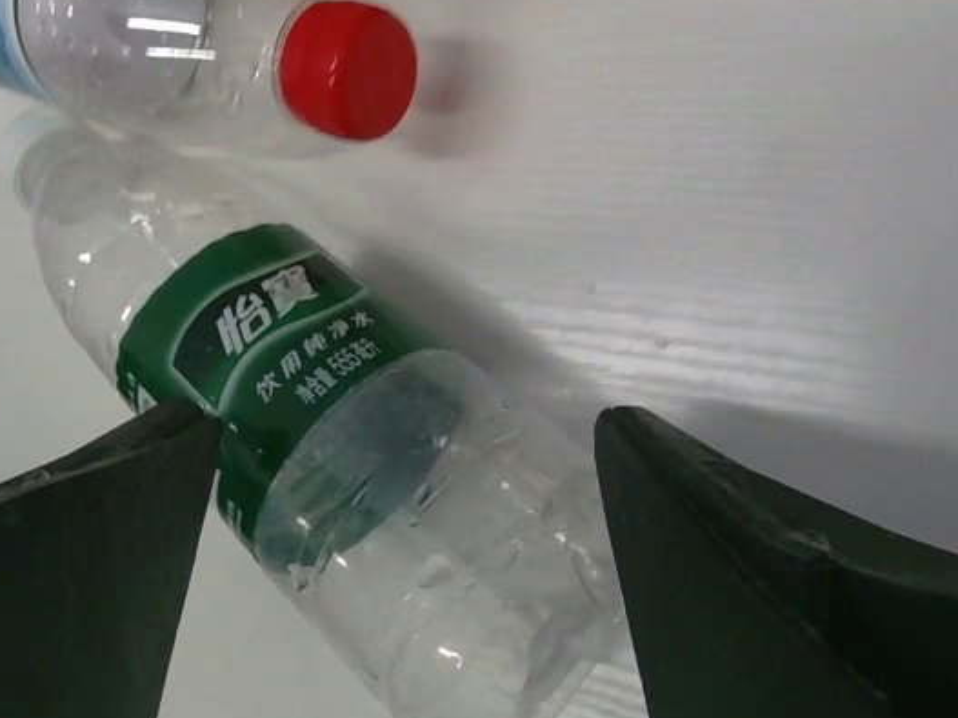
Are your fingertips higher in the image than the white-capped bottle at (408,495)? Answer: Yes.
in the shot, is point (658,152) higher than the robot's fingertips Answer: Yes.
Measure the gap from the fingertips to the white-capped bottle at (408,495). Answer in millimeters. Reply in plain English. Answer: Distance from the fingertips to the white-capped bottle at (408,495): 16 mm.
